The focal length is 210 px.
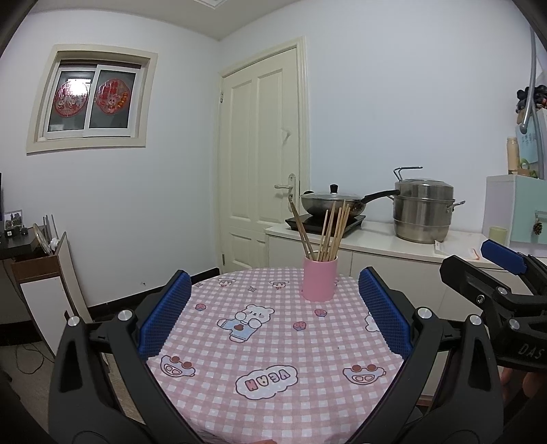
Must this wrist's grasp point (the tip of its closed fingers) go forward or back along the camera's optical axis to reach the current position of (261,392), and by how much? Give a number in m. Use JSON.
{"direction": "forward", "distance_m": 0.085}

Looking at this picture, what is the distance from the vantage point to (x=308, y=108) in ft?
4.085

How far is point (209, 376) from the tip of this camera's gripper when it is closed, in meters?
0.264

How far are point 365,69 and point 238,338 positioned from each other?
4.551 ft

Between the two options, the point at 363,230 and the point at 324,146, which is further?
the point at 324,146

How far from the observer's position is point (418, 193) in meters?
0.658

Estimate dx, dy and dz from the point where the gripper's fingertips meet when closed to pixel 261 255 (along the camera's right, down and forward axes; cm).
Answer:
(-11.1, 32.0, 152.6)

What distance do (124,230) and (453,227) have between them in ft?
6.958

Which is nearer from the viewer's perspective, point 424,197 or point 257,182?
point 424,197

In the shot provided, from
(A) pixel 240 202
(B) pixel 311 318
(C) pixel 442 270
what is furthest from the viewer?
(A) pixel 240 202

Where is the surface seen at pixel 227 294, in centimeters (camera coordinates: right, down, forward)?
(-12.1, 21.5, 50.2)

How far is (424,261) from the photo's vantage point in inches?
21.22

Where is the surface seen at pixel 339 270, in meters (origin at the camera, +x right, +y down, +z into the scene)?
(0.235, 0.220, 0.732)

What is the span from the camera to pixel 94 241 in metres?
1.095

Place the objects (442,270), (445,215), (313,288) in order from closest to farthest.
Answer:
(442,270) → (313,288) → (445,215)

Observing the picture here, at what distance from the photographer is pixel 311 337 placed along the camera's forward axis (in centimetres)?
34.2

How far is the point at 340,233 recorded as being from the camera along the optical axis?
500mm

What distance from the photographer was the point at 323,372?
0.820ft

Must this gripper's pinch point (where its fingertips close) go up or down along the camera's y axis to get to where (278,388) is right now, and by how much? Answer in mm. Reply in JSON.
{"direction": "down", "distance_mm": 220}

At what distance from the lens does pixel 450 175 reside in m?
0.791

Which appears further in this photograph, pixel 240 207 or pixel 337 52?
pixel 240 207

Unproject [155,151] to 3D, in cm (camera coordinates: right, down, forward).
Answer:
(-95.0, -47.2, 143.8)

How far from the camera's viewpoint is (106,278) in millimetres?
1161

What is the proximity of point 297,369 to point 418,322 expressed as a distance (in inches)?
11.38

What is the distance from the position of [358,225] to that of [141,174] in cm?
152.6

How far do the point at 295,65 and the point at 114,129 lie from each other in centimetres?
144.7

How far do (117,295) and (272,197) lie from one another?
57.94 inches
